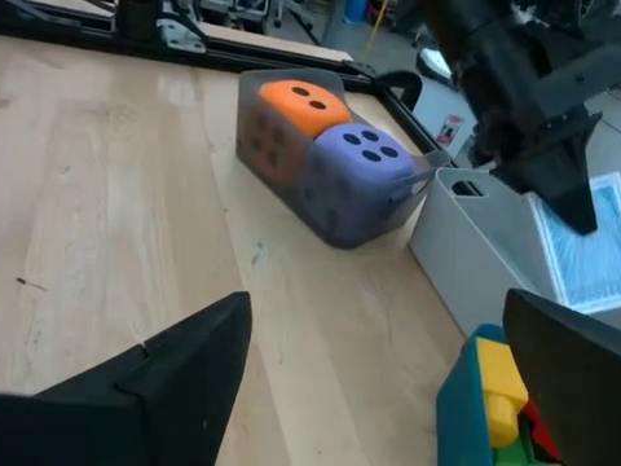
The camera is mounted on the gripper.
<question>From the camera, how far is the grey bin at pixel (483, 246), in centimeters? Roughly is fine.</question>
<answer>32 centimeters</answer>
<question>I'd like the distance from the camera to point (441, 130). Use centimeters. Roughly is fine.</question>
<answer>212 centimeters</answer>
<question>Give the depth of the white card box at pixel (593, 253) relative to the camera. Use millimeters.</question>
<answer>277 millimeters</answer>
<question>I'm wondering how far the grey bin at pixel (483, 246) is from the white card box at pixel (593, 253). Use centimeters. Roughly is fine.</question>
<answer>7 centimeters</answer>
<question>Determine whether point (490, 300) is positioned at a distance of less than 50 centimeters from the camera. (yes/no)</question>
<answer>yes</answer>
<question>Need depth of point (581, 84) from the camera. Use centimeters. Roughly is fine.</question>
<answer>21 centimeters</answer>
